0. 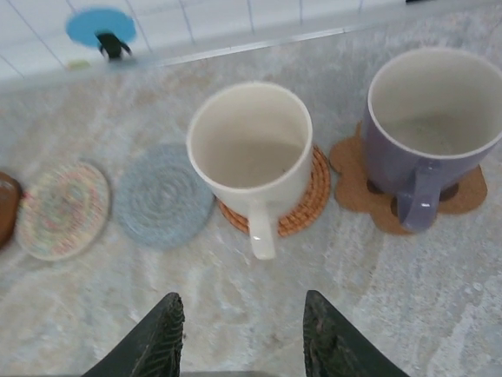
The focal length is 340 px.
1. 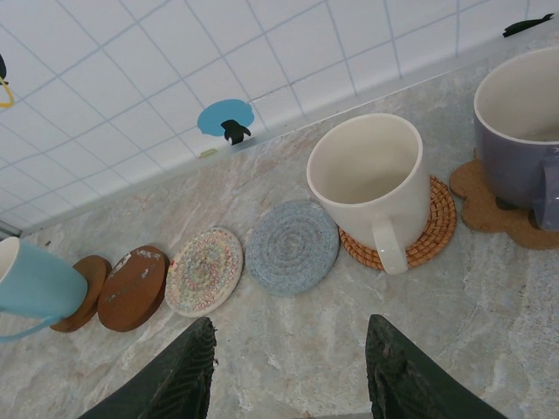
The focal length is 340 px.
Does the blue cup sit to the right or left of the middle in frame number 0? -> right
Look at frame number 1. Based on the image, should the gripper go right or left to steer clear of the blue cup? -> right
